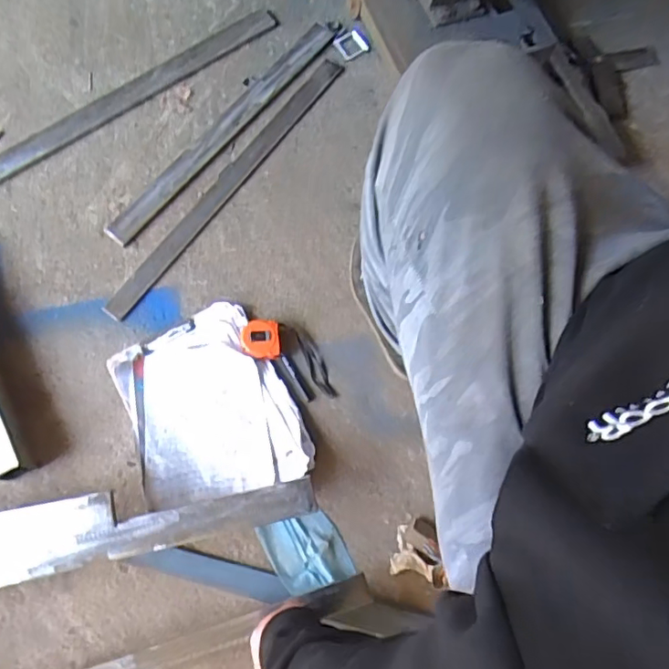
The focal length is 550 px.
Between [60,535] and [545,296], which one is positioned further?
[60,535]

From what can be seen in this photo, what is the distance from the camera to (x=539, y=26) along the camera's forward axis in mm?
1047

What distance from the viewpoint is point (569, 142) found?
43.0 cm

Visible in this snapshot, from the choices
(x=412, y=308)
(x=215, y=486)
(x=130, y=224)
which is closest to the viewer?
(x=412, y=308)

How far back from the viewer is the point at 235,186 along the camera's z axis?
965mm

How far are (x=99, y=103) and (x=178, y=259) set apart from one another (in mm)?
336

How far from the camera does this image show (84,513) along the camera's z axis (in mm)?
676

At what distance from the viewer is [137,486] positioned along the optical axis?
0.800 metres

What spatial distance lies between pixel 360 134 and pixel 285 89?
161 millimetres

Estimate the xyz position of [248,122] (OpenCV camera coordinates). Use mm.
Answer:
(-160, -381, 985)

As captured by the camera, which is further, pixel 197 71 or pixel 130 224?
pixel 197 71

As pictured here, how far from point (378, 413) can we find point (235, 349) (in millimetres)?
247

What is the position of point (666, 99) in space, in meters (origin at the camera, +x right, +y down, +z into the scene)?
(0.604, -0.436, 1.123)

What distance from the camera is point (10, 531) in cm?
67.0

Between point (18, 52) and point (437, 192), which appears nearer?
point (437, 192)

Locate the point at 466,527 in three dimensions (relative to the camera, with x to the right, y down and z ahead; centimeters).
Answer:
(10.5, 16.0, 47.3)

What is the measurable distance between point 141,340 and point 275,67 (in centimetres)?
57.8

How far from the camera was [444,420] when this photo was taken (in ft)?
1.539

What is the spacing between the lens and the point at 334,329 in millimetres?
896

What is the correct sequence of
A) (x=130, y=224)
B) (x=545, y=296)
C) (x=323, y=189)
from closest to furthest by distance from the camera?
(x=545, y=296) → (x=130, y=224) → (x=323, y=189)

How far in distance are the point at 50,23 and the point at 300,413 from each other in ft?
2.907

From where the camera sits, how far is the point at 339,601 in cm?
72.9

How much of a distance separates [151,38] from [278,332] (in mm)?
657
